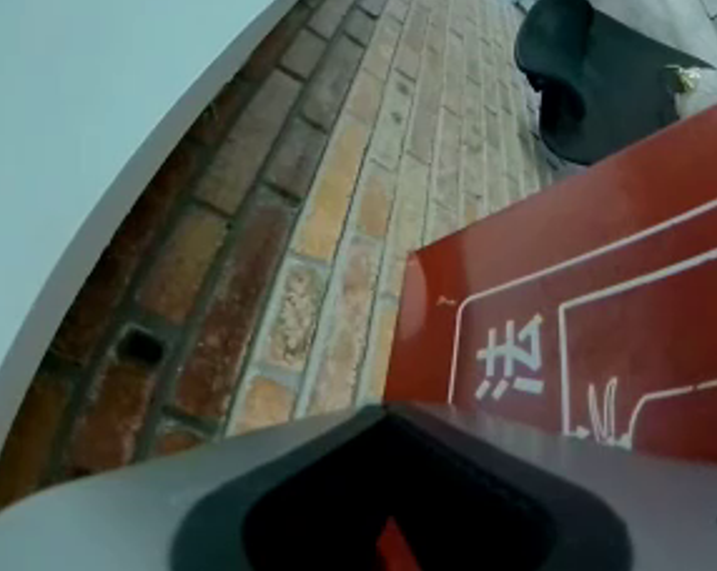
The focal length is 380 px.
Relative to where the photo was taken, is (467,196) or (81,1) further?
(467,196)

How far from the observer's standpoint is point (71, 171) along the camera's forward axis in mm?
167

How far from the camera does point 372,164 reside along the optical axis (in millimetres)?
496

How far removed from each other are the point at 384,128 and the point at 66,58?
1.437 ft

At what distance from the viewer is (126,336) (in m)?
0.28

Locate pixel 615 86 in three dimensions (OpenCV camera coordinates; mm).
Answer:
(569, -424, 649)

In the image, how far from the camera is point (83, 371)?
257 mm

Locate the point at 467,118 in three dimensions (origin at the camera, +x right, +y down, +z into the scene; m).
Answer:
(0.222, -0.336, 0.697)

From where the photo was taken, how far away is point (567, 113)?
677mm

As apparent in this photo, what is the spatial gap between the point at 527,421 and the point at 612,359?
41 mm

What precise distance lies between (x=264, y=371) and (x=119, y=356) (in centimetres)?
12.2

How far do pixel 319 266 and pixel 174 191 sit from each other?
0.17 meters

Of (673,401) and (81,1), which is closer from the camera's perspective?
(673,401)

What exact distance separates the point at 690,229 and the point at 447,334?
87 millimetres

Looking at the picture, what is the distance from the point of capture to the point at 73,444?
0.786ft

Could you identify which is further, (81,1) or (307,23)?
(307,23)

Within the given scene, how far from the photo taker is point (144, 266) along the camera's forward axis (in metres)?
0.30

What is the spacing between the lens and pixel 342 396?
1.236 feet

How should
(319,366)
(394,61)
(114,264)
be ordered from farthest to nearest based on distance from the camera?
(394,61)
(319,366)
(114,264)

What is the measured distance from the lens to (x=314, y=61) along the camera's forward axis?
1.616ft

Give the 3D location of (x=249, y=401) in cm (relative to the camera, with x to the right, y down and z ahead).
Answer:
(-9.4, 10.2, 32.5)

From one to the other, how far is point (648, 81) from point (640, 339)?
92.3 centimetres

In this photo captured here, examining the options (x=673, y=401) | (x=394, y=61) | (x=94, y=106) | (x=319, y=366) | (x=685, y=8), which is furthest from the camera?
(x=685, y=8)
